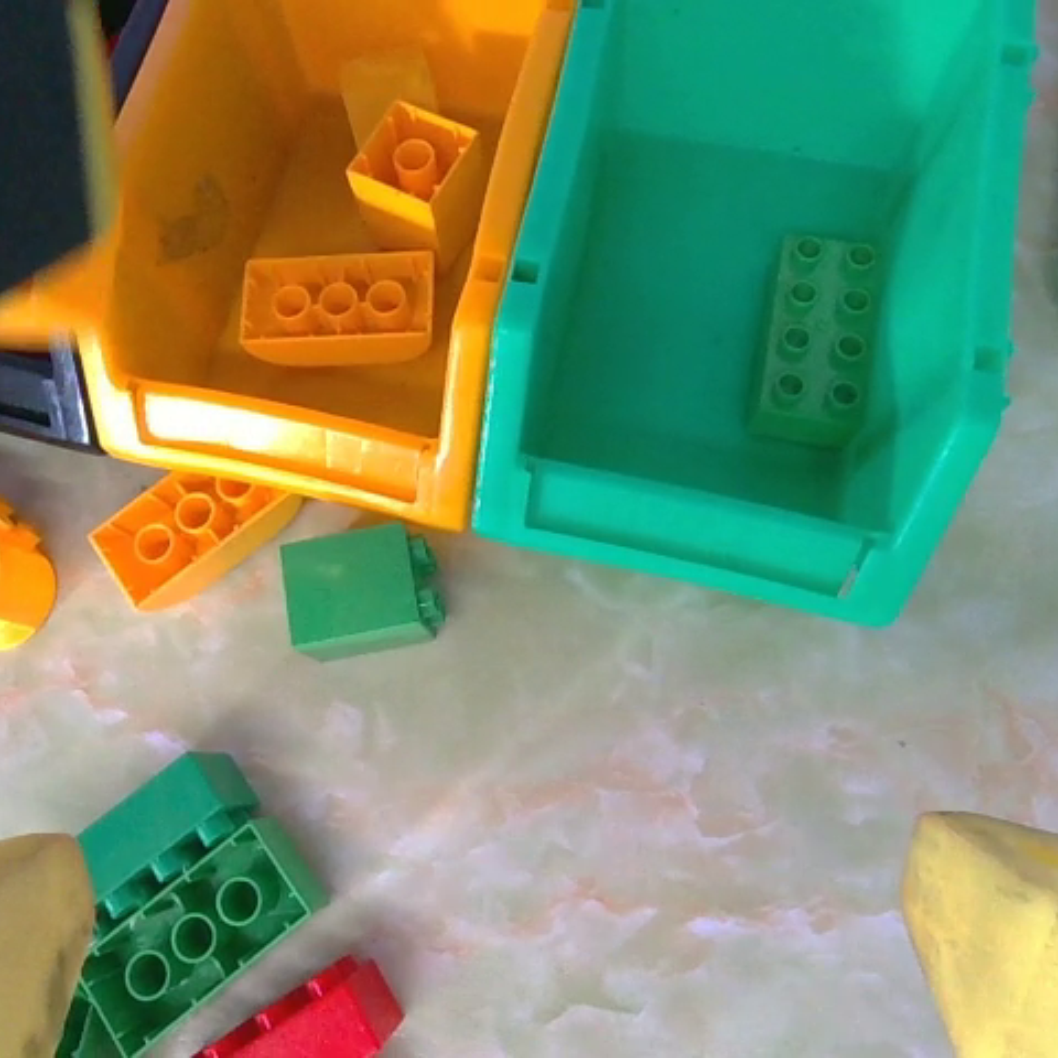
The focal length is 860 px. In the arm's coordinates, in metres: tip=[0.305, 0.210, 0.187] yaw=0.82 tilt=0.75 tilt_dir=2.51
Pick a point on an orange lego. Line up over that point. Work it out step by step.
Orange lego: pixel (190, 530)
Going straight down, the gripper lands at: (560, 827)
Gap right in the picture ≈ -0.113 m
Gap up in the picture ≈ 0.093 m
Picture right, in the arm's axes = (cos(yaw), sin(yaw)) = (cos(0.82), sin(0.82)) = (0.682, 0.731)
Picture up, in the arm's axes = (-sin(yaw), cos(yaw)) = (-0.731, 0.682)
Move = gap right · picture right + gap up · picture up = -0.113 · (0.682, 0.731) + 0.093 · (-0.731, 0.682) = (-0.145, -0.019) m
Goal = tip + move = (0.305, 0.210) + (-0.145, -0.019) = (0.160, 0.191) m
Distance to move = √((-0.145)² + (-0.019)²) = 0.146 m
Lined up before moving (within 0.02 m)? 0.146 ≥ 0.02, so no
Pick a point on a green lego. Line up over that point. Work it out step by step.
Green lego: pixel (358, 591)
Going straight down, the gripper lands at: (560, 827)
Gap right in the picture ≈ -0.054 m
Gap up in the picture ≈ 0.066 m
Picture right, in the arm's axes = (cos(yaw), sin(yaw)) = (cos(0.82), sin(0.82)) = (0.682, 0.731)
Picture up, in the arm's axes = (-sin(yaw), cos(yaw)) = (-0.731, 0.682)
Move = gap right · picture right + gap up · picture up = -0.054 · (0.682, 0.731) + 0.066 · (-0.731, 0.682) = (-0.085, 0.006) m
Goal = tip + move = (0.305, 0.210) + (-0.085, 0.006) = (0.220, 0.216) m
Distance to move = √((-0.085)² + 0.006²) = 0.085 m
Lined up before moving (within 0.02 m)? 0.085 ≥ 0.02, so no
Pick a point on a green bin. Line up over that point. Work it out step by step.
Green bin: pixel (671, 519)
Going straight down, the gripper lands at: (560, 827)
Gap right in the picture ≈ 0.037 m
Gap up in the picture ≈ 0.081 m
Picture right, in the arm's axes = (cos(yaw), sin(yaw)) = (cos(0.82), sin(0.82)) = (0.682, 0.731)
Picture up, in the arm's axes = (-sin(yaw), cos(yaw)) = (-0.731, 0.682)
Move = gap right · picture right + gap up · picture up = 0.037 · (0.682, 0.731) + 0.081 · (-0.731, 0.682) = (-0.034, 0.082) m
Goal = tip + move = (0.305, 0.210) + (-0.034, 0.082) = (0.271, 0.292) m
Distance to move = √((-0.034)² + 0.082²) = 0.089 m
Lined up before moving (within 0.02 m)? 0.089 ≥ 0.02, so no
